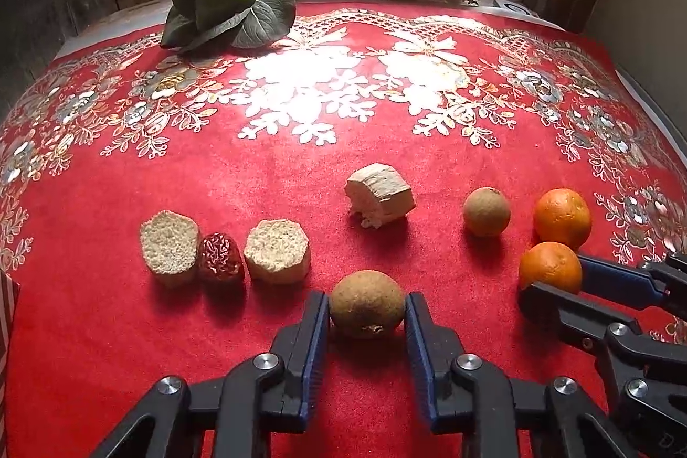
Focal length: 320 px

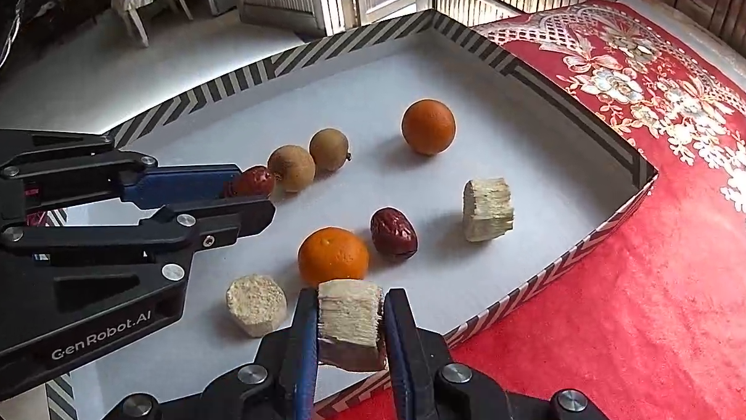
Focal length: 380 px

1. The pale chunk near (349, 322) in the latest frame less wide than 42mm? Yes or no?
yes
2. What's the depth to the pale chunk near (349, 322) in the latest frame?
The camera is 104mm from the pale chunk near (349, 322) in the latest frame.
